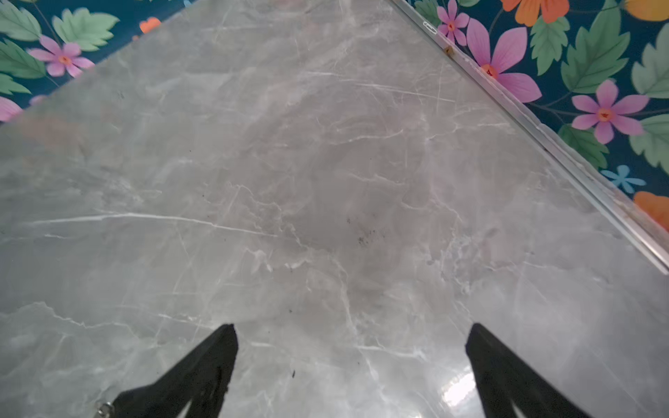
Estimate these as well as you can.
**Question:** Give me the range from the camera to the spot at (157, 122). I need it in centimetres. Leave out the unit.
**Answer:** 31.0

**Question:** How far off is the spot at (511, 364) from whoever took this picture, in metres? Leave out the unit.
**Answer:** 0.072

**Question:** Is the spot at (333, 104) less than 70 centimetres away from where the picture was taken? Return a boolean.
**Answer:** True

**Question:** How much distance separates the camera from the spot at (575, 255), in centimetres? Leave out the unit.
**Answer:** 20.9

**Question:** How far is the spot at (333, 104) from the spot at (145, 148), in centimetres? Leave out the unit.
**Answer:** 24.8

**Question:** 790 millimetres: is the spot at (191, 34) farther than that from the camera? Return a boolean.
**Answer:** False

